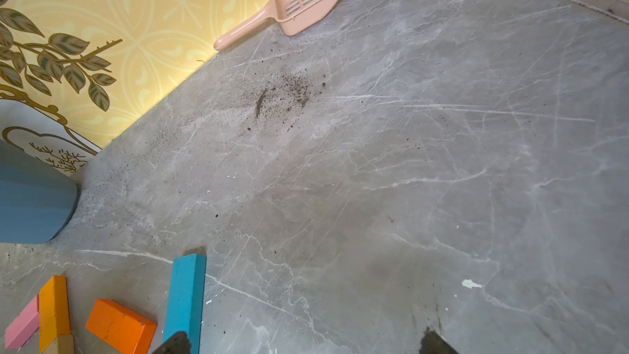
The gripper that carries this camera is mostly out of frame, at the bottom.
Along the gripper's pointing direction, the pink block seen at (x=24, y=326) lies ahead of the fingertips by 14.2 centimetres.
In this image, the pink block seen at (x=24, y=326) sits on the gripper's left.
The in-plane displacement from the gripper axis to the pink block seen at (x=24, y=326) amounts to 35.2 centimetres left and 16.8 centimetres down.
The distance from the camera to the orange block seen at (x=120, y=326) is 23.8 centimetres.
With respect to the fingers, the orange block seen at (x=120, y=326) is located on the left.
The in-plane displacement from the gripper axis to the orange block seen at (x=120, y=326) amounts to 18.3 centimetres left and 11.6 centimetres down.
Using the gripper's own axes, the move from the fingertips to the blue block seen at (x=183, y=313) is 10.6 centimetres left, 8.3 centimetres down and 8.7 centimetres forward.
